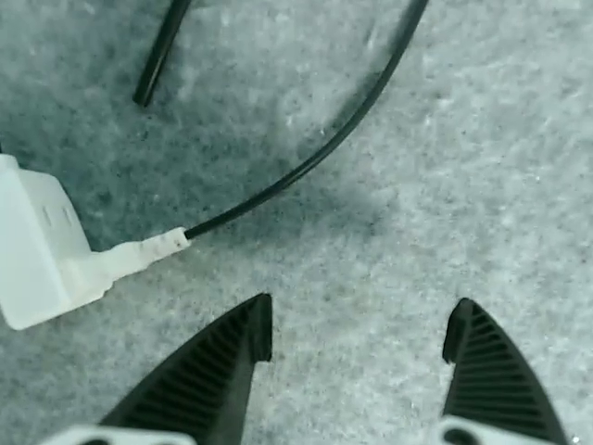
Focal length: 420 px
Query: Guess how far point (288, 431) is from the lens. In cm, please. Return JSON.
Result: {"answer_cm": 15.9}
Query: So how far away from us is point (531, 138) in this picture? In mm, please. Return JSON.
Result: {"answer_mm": 153}
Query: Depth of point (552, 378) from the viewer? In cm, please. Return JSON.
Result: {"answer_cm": 15.9}
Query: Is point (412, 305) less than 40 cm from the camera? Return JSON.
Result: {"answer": true}
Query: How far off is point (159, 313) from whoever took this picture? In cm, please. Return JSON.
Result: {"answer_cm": 15.4}
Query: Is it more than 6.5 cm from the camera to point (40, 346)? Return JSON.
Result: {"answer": true}
